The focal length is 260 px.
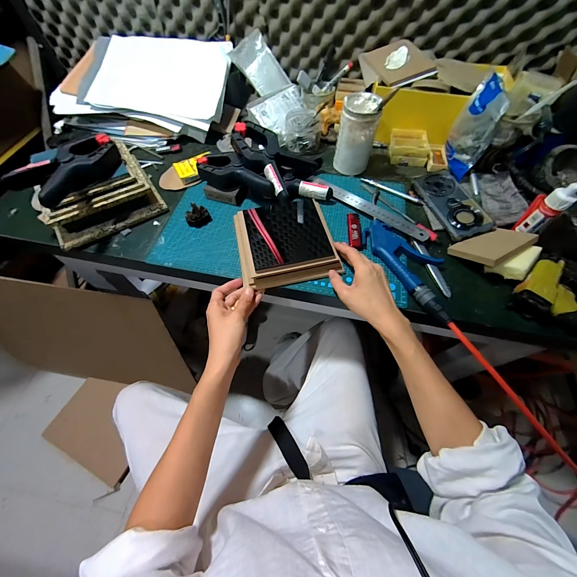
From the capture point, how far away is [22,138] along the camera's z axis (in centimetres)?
73.0

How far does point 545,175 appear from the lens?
1.678 feet

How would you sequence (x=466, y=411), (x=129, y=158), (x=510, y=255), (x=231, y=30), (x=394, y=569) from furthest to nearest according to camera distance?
1. (x=231, y=30)
2. (x=129, y=158)
3. (x=510, y=255)
4. (x=466, y=411)
5. (x=394, y=569)

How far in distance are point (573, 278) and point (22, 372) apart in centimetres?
166.1

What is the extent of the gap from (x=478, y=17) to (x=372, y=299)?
637mm

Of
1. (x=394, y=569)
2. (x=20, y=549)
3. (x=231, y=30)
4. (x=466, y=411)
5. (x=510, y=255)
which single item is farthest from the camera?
(x=20, y=549)

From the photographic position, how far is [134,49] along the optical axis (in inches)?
25.27

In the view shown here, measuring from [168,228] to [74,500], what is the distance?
1.045 m

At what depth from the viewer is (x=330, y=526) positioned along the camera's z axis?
26.5cm

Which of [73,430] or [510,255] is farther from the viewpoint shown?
[73,430]

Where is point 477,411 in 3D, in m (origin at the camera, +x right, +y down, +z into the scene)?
(0.568, 0.368, 0.788)

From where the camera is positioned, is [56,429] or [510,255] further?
[56,429]

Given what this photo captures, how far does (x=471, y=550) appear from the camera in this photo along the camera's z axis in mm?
237

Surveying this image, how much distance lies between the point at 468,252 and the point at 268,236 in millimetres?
883

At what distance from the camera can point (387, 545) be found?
0.231m

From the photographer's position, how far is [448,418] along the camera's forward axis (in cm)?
32.8

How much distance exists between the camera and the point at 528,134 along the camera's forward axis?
50.1 cm

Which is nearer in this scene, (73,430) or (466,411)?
(466,411)

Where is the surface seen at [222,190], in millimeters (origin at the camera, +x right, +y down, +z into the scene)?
(-130, -194, 521)

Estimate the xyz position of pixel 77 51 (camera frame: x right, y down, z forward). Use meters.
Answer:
(-0.598, -0.672, 0.744)

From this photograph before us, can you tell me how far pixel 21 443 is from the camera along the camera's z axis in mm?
935

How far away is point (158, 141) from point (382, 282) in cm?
60.3

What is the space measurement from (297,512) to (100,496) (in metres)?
0.999
